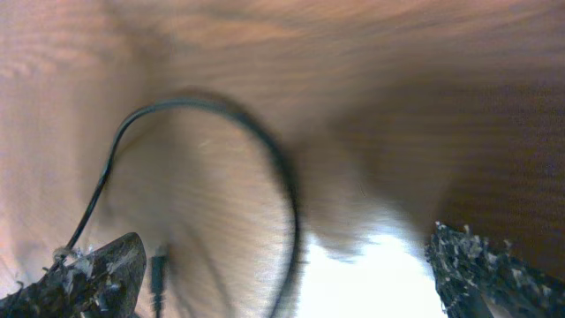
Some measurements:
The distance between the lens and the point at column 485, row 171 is 0.09 meters.
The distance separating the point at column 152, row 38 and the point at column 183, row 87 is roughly 0.05 meters.
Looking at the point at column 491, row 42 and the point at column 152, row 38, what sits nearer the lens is the point at column 491, row 42.
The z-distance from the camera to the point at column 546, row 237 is 0.08 meters.
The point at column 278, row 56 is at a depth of 0.13 meters.
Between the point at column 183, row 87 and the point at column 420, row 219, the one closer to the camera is the point at column 420, row 219.
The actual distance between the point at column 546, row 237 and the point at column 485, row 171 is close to 0.02 meters.
